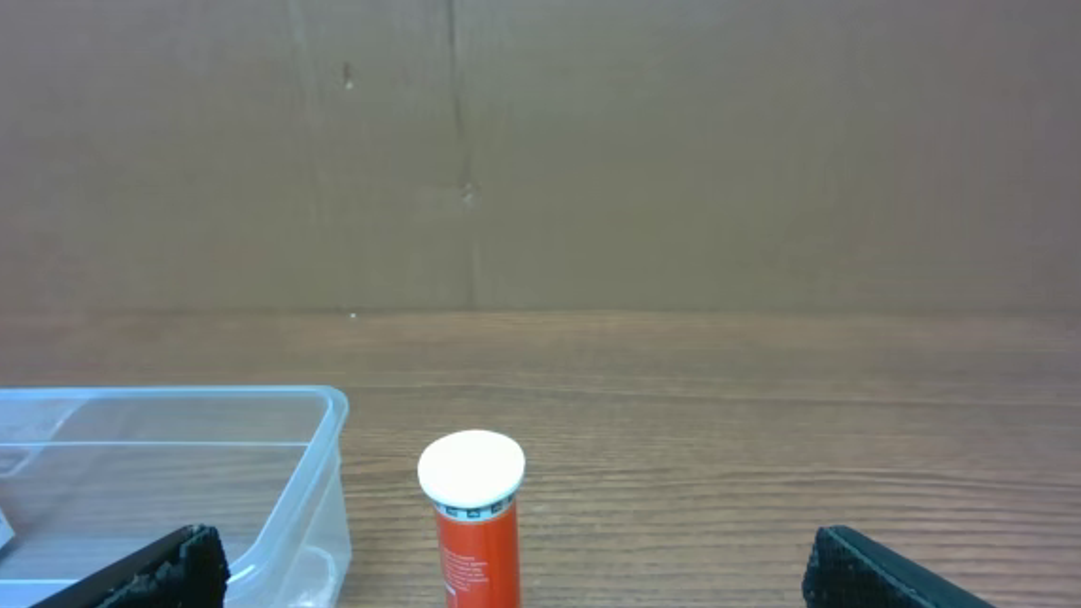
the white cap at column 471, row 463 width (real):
3.3 cm
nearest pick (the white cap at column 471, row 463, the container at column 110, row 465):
The white cap
